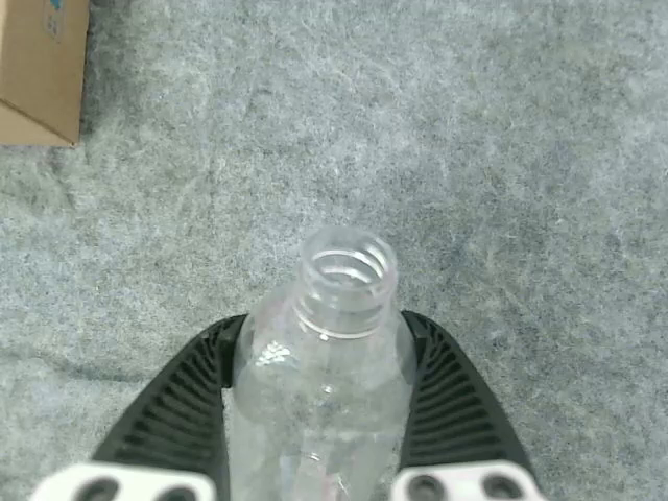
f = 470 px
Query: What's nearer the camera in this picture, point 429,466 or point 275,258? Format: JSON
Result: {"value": "point 429,466"}
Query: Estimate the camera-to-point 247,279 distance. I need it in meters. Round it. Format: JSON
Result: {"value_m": 0.19}
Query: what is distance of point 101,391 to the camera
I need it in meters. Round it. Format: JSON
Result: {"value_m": 0.19}
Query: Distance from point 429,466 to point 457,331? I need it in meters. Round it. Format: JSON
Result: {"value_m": 0.11}
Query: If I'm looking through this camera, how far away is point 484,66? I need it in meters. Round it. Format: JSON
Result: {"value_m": 0.20}
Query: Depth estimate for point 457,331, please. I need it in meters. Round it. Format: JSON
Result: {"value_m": 0.19}
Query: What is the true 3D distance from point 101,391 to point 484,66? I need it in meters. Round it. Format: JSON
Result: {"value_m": 0.20}
